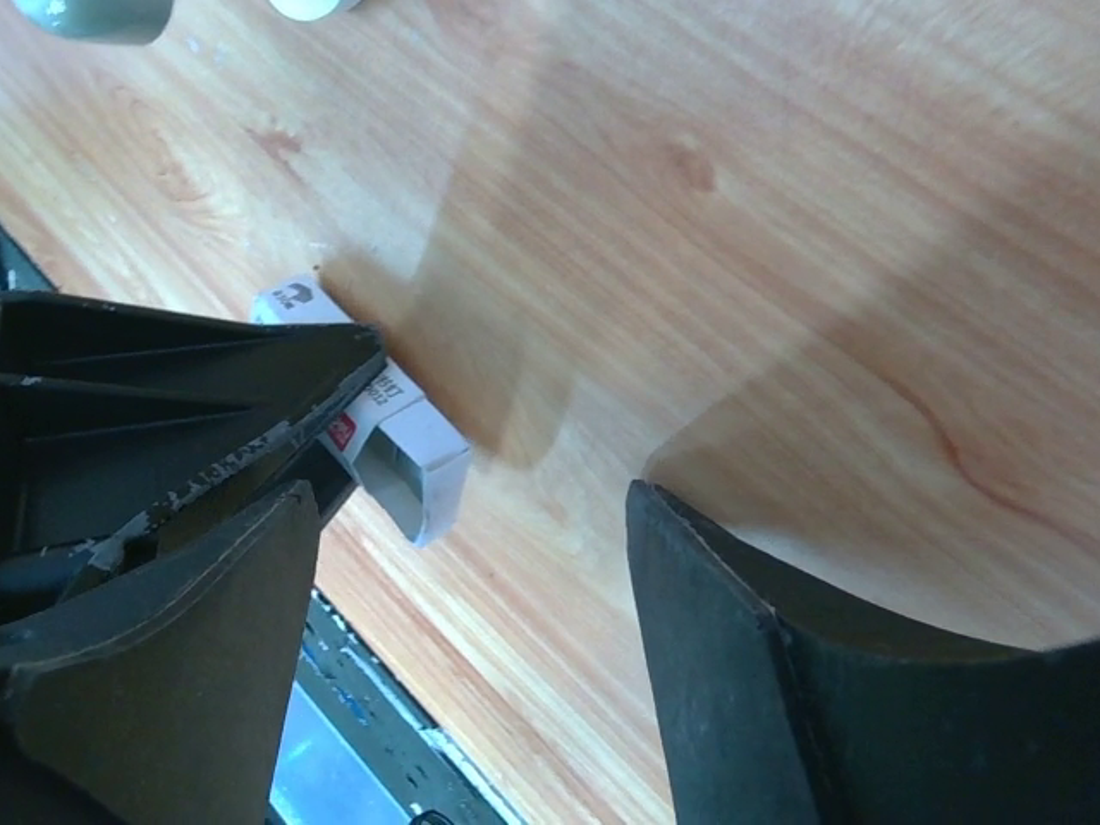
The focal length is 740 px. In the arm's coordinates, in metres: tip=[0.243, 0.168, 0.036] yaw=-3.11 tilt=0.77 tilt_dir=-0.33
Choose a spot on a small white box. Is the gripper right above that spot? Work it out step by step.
Small white box: pixel (392, 439)
Spot straight below the gripper: (533, 432)
Error right in the image ~ -0.024 m
Error up in the image ~ -0.002 m
Image right, in the arm's axes = (cos(yaw), sin(yaw)) = (cos(-3.11), sin(-3.11)) = (-1.000, -0.032)
Image up, in the arm's axes = (-sin(yaw), cos(yaw)) = (0.032, -1.000)
Move = error right * image right + error up * image up = -0.024 * (-1.000, -0.032) + (-0.002) * (0.032, -1.000) = (0.024, 0.003) m
Target = tip + move = (0.243, 0.168) + (0.024, 0.003) = (0.267, 0.171) m
Length of the move = sqrt(0.024**2 + 0.003**2) = 0.024 m
Lined up (within 0.02 m)? 0.024 >= 0.02, so no
